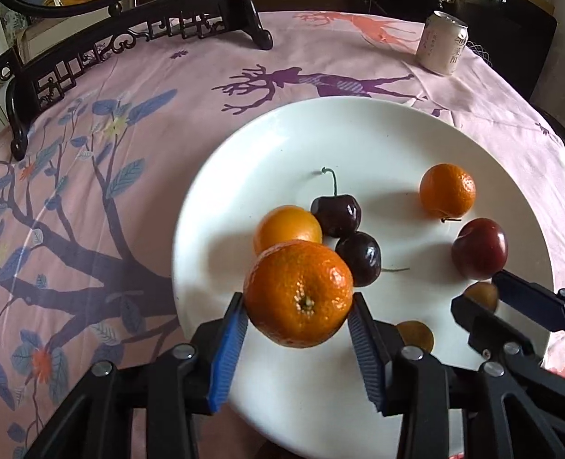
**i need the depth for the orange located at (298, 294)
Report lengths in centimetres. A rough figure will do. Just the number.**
10

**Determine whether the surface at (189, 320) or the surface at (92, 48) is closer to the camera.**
surface at (189, 320)

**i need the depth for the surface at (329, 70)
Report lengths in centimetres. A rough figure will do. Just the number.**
30

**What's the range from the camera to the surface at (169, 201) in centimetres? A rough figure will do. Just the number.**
20

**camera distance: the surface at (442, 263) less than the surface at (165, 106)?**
yes

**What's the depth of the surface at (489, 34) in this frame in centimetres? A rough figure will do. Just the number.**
107

